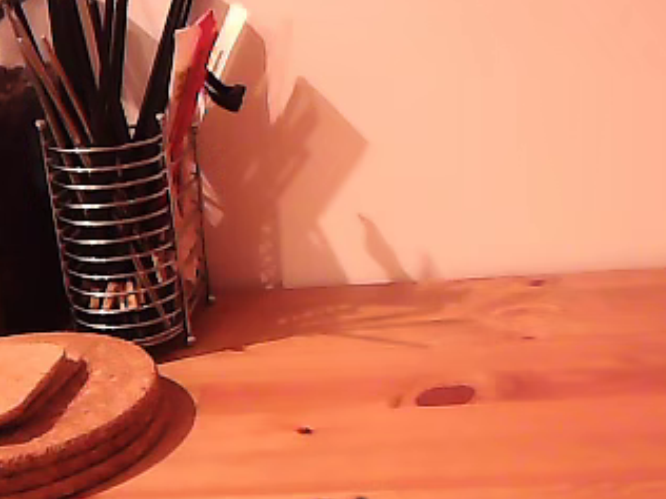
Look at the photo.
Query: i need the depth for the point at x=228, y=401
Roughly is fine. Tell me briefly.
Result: The point at x=228, y=401 lies at roughly 0.59 meters from the camera.
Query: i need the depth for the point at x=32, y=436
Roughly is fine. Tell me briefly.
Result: The point at x=32, y=436 lies at roughly 0.47 meters from the camera.
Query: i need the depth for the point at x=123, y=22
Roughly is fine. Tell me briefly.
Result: The point at x=123, y=22 lies at roughly 0.60 meters from the camera.
